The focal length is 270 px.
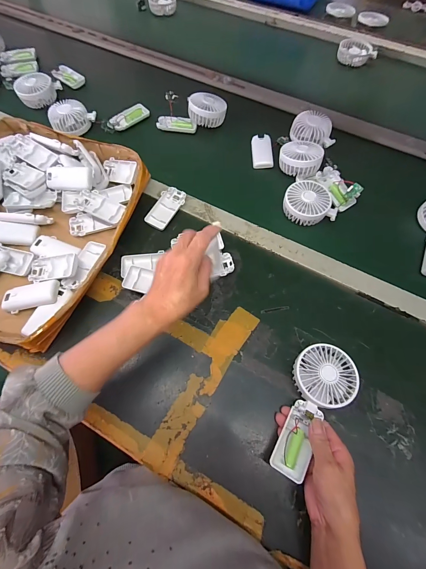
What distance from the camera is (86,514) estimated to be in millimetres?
217

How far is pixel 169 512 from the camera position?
0.265 meters

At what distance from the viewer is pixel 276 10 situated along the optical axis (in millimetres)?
890

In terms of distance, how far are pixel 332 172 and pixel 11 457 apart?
65.5 cm

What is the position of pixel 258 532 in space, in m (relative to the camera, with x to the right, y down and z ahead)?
(0.057, 0.312, 0.345)

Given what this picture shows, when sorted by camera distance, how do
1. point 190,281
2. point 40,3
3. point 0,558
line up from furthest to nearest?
point 40,3 > point 190,281 > point 0,558

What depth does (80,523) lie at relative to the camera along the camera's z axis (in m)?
0.208

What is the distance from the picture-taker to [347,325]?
466mm

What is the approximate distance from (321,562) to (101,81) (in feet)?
3.444

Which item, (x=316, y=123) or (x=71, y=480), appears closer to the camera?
(x=316, y=123)

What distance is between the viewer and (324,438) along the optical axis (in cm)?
35.3

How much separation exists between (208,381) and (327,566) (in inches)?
9.45

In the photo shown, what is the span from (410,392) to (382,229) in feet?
0.996

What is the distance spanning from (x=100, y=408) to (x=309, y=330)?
0.349m

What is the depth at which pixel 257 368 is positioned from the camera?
43.4cm

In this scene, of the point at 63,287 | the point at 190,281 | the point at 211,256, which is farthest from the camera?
the point at 63,287

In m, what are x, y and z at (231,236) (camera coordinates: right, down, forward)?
(0.036, -0.093, 0.533)

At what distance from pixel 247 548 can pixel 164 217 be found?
1.640 ft

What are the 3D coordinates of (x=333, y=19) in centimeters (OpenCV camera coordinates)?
(37.8, -83.2, 86.1)

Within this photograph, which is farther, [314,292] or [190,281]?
[314,292]

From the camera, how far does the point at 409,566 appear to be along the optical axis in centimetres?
33.3

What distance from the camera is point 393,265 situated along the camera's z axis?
1.679 feet

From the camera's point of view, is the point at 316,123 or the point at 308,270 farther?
the point at 316,123
